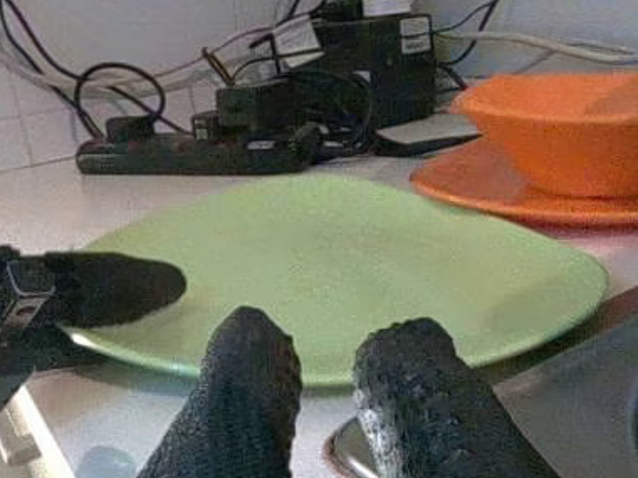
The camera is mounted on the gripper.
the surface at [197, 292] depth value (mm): 310
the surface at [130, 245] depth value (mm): 358
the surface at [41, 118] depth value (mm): 741
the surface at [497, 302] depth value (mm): 284
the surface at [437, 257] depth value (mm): 335
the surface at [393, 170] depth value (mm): 540
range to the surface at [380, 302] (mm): 290
